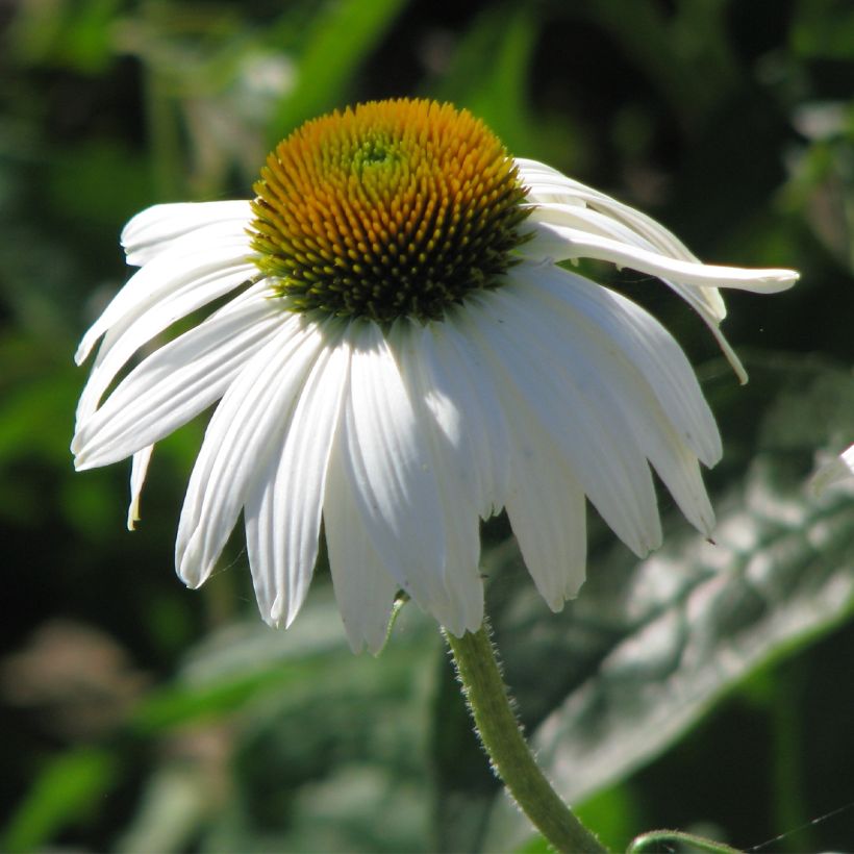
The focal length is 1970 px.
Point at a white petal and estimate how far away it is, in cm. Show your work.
Position in the image: (448, 478)
Edge pixels: (413, 325), (476, 628)
Size in pixels = √((476 − 413)² + (628 − 325)²) = 309 px
Real size ≈ 3.5 cm
Depth = focal length × real size ÷ size in pixels = 1970 × 3.5 ÷ 309 = 22.3 cm
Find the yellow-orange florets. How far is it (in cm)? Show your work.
Position in the image: (386, 211)
Edge pixels: (251, 232), (524, 189)
Size in pixels = √((524 − 251)² + (232 − 189)²) = 276 px
Real size ≈ 3.6 cm
Depth = focal length × real size ÷ size in pixels = 1970 × 3.6 ÷ 276 = 25.7 cm
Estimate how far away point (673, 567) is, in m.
0.315
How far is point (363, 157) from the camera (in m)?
0.258
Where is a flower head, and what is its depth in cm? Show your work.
Position in the image: (405, 365)
Edge pixels: (77, 359), (738, 370)
Size in pixels = √((738 − 77)² + (370 − 359)²) = 661 px
Real size ≈ 7.8 cm
Depth = focal length × real size ÷ size in pixels = 1970 × 7.8 ÷ 661 = 23.2 cm
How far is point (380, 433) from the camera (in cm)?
22.4
